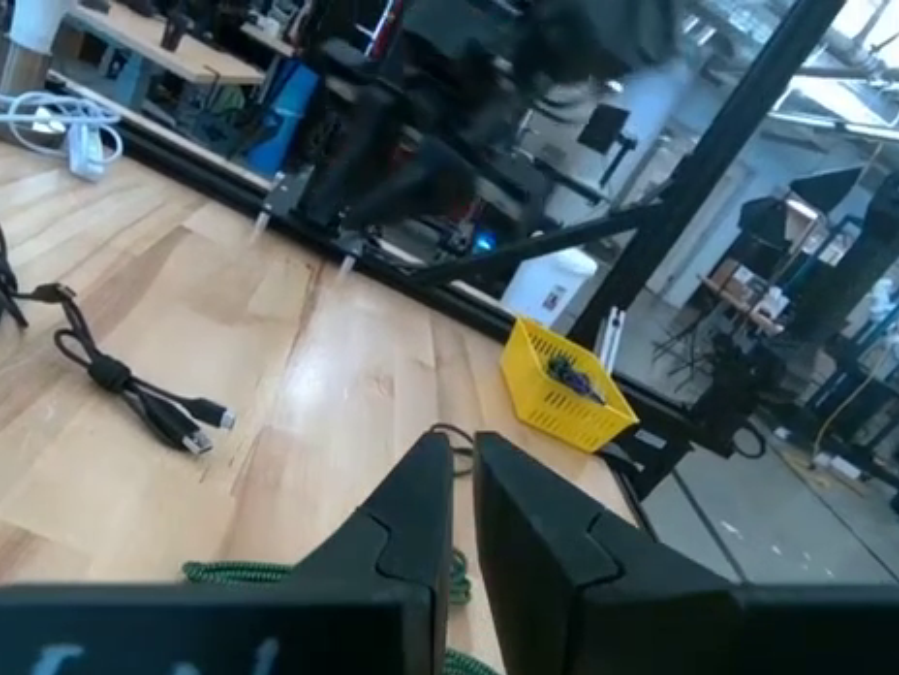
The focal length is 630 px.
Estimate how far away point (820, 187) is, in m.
4.037
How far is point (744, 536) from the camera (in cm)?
297.7
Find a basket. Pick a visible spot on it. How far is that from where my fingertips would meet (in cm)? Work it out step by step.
Where the fingertips would meet: pixel (466, 464), depth ~ 11.0 cm
Basket: pixel (568, 416), depth ~ 59.9 cm
Ahead = object depth - fingertip depth = 59.9 - 11.0 = 48.9 cm
Right of the fingertips ~ 14.3 cm
Down from the fingertips ~ 3.9 cm
Distance = sqrt(ahead**2 + right**2 + down**2) = sqrt(48.9**2 + 14.3**2 + 3.9**2) = 51.1 cm
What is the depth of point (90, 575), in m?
0.252
